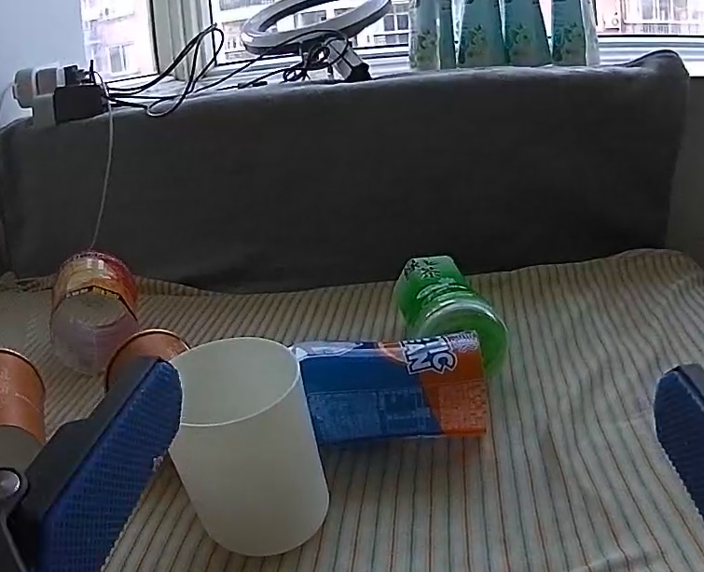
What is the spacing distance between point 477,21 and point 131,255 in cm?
51.5

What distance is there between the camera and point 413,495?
0.978 feet

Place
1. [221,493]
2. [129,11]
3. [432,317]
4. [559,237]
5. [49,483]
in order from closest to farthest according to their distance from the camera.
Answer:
[49,483] → [221,493] → [432,317] → [559,237] → [129,11]

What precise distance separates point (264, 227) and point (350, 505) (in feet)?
1.201

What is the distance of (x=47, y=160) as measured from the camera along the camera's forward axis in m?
0.626

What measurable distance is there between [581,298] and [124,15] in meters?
1.152

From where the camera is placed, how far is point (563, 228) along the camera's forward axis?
560 millimetres

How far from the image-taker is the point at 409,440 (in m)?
0.340

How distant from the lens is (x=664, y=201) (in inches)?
21.08

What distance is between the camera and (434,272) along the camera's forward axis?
43.1 cm

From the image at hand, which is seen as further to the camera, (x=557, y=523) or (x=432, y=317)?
(x=432, y=317)

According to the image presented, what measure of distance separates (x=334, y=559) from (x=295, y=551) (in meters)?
0.022

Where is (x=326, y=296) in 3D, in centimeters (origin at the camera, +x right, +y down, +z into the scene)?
(-2.4, 1.0, 55.3)

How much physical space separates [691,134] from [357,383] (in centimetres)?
44.1

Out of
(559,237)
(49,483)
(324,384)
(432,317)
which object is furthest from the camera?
(559,237)

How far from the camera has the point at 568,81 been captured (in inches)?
19.92

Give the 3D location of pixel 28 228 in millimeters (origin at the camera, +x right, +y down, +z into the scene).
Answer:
(-424, -60, 663)

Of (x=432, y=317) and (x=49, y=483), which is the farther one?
(x=432, y=317)

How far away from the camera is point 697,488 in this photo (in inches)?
3.24

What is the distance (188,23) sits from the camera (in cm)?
125.5

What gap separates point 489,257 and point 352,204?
0.151 m

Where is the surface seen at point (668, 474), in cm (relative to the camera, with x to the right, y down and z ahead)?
(16.7, 10.9, 26.8)

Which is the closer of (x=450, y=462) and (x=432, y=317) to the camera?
(x=450, y=462)
